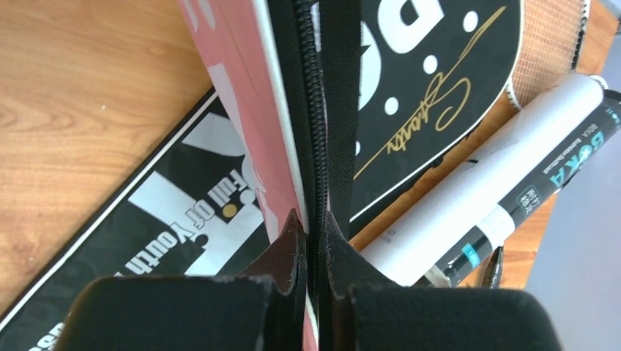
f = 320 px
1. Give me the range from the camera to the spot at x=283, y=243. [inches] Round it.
It's about 4 in away.
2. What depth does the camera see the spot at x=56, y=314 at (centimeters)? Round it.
Maybe 23 cm.
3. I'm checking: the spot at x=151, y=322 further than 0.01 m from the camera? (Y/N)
Y.
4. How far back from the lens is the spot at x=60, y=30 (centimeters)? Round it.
20 cm or so.
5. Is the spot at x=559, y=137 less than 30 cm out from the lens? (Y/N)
N.
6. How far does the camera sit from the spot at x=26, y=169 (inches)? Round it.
Around 8 in.
